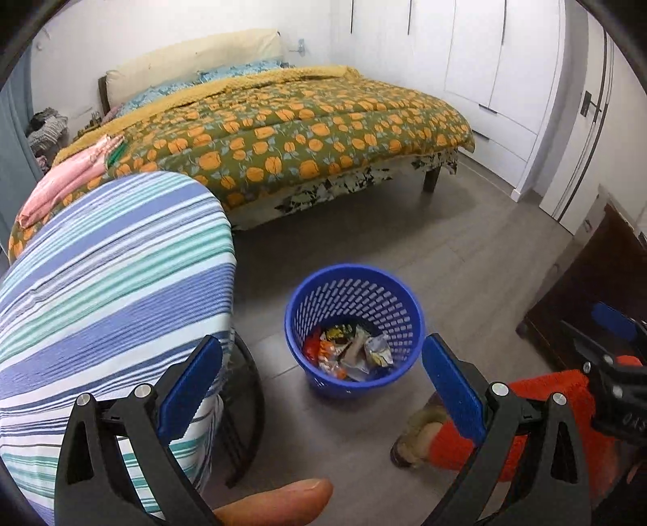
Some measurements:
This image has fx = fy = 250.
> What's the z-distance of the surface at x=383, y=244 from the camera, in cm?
92.3 cm
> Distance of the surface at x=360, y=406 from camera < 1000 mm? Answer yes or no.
yes
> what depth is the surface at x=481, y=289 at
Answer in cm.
79.7 cm
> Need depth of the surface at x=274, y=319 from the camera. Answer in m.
0.708 m
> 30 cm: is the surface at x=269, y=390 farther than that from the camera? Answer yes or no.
yes
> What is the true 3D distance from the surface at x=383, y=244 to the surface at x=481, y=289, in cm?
42.4 cm
